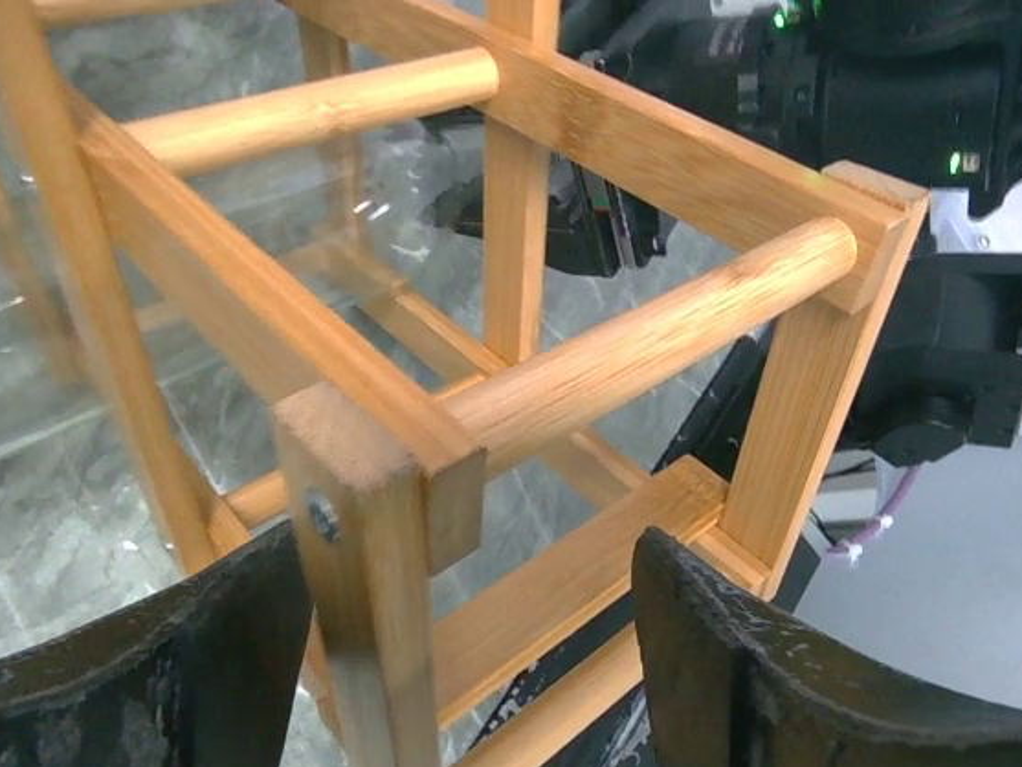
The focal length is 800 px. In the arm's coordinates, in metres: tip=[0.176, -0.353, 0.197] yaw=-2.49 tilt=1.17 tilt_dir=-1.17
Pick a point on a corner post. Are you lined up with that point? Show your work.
Corner post: at (362, 533)
Spot straight below the gripper: (246, 575)
Error right in the image ≈ -0.038 m, ignoring height (the point only appears right of the landing spot because of the viewpoint)
Error up in the image ≈ -0.006 m, ignoring height (the point only appears above the landing spot because of the viewpoint)
Image right, in the arm's axes = (cos(yaw), sin(yaw)) = (cos(-2.49), sin(-2.49)) = (-0.795, -0.606)
Image up, in the arm's axes = (-sin(yaw), cos(yaw)) = (0.606, -0.795)
Move = error right * image right + error up * image up = -0.038 * (-0.795, -0.606) + (-0.006) * (0.606, -0.795) = (0.027, 0.028) m
Target = tip + move = (0.176, -0.353) + (0.027, 0.028) = (0.203, -0.325) m
Length of the move = sqrt(0.027^2 + 0.028^2) = 0.039 m
Lined up (within 0.02 m)? 0.039 >= 0.02, so no
